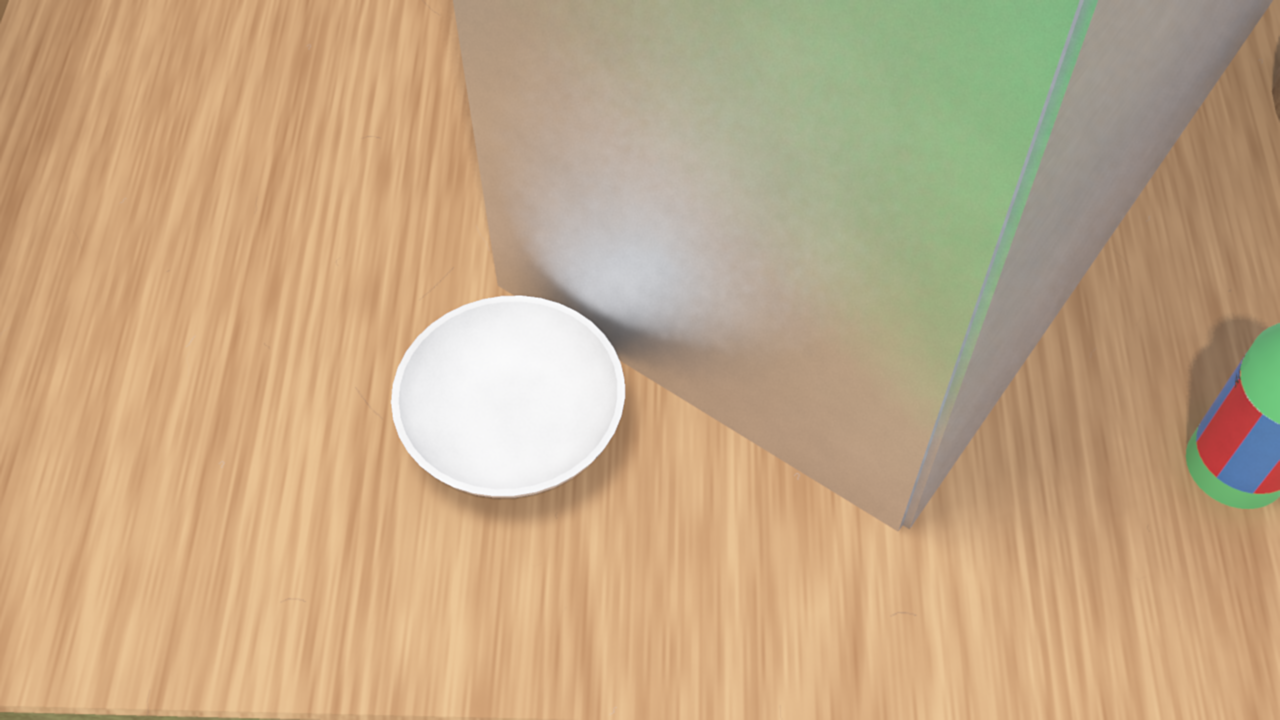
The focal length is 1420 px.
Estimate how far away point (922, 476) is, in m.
0.586
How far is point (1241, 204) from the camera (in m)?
0.721
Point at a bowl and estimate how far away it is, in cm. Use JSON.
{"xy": [508, 396], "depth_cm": 65.8}
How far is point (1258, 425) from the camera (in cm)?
58.0
